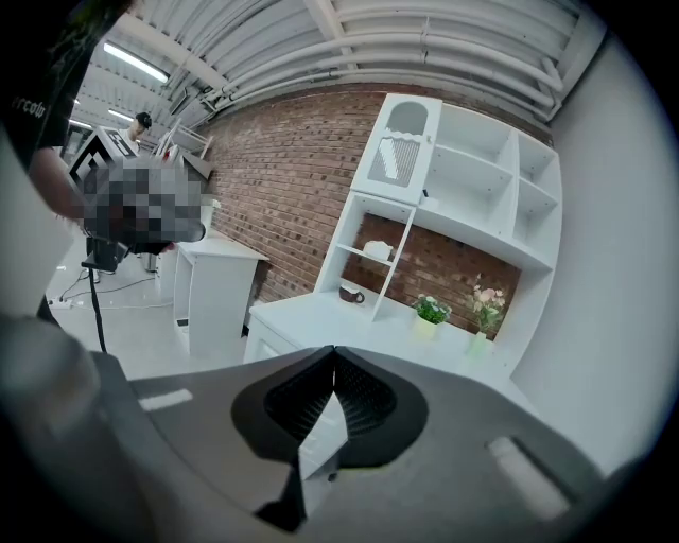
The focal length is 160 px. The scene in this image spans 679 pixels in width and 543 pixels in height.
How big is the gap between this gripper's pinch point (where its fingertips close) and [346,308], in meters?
0.576

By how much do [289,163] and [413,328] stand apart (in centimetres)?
146.4

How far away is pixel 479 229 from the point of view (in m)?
0.488

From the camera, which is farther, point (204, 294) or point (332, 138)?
point (332, 138)

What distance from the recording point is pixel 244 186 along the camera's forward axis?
4.479 ft

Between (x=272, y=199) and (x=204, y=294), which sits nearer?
(x=204, y=294)

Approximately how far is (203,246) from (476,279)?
161.6cm

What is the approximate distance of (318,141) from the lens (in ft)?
3.549

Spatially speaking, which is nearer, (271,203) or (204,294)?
(204,294)

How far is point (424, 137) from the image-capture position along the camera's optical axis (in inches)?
21.16

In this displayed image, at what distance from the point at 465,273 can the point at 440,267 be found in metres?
0.148

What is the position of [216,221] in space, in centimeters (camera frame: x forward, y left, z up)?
(151.7, 133.9, 53.0)

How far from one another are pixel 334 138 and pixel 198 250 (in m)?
1.207

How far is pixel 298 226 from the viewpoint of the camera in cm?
112.9

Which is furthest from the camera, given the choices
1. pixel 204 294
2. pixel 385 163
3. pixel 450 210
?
pixel 204 294

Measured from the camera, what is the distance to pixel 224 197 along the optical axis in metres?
1.483

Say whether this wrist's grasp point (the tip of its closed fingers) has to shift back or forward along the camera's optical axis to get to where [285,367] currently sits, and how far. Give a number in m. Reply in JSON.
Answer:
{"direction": "back", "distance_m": 0.031}

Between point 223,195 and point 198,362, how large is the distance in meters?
1.652

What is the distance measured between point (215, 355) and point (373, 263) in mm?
1283

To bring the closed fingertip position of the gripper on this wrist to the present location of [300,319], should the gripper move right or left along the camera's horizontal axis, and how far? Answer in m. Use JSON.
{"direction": "left", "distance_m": 0.099}

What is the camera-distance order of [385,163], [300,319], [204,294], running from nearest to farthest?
[300,319] → [385,163] → [204,294]

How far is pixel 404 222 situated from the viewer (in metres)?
0.772

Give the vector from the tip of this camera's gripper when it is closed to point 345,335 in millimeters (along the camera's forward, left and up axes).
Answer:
(352, -33, -148)

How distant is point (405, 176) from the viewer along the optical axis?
1.921 feet

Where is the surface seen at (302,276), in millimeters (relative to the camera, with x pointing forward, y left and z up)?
(1114, 238, -55)

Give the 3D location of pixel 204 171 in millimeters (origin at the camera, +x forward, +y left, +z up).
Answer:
(1480, 1654, 1215)

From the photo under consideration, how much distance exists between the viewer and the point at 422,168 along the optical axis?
1.807ft
